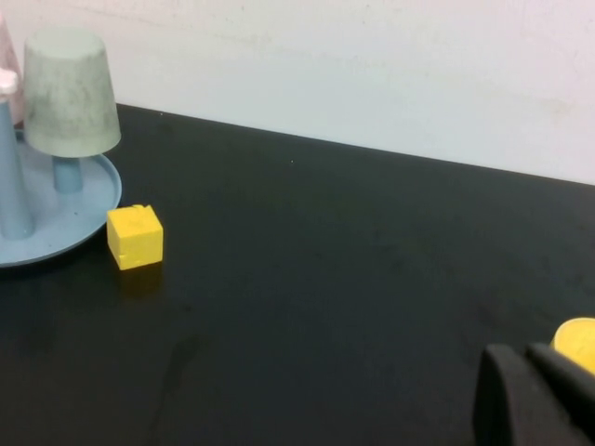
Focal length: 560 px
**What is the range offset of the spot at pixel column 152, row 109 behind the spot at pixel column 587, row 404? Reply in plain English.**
From the viewpoint, the spot at pixel column 152, row 109 is farther than the spot at pixel column 587, row 404 by approximately 444 millimetres.

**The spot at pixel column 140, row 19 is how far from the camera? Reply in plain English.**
The photo places the spot at pixel column 140, row 19 at a depth of 480 millimetres.

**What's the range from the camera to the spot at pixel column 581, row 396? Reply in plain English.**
The z-distance from the camera to the spot at pixel column 581, row 396 is 91 millimetres.

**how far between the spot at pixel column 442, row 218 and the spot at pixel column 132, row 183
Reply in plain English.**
Taking depth into account, the spot at pixel column 442, row 218 and the spot at pixel column 132, row 183 are 261 millimetres apart.

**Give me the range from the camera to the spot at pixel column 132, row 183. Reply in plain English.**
The spot at pixel column 132, row 183 is at a depth of 442 millimetres.

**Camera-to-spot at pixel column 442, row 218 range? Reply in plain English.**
The camera's distance to the spot at pixel column 442, row 218 comes out to 486 millimetres.

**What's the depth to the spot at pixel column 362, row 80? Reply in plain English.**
From the lens, the spot at pixel column 362, row 80 is about 515 millimetres away.

